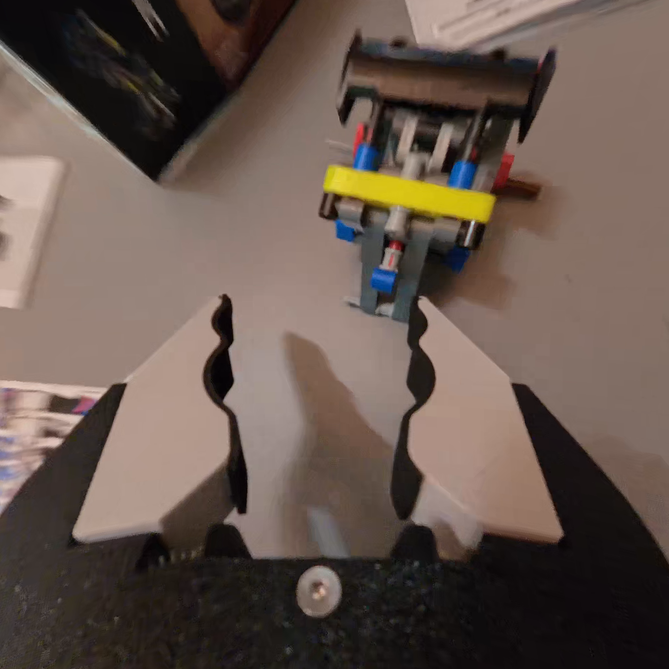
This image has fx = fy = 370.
point column 235, row 467 depth value:
72 mm
Distance (point column 538, row 413, point column 235, row 467):
67 mm
point column 398, row 320 depth from viewpoint:
173 mm
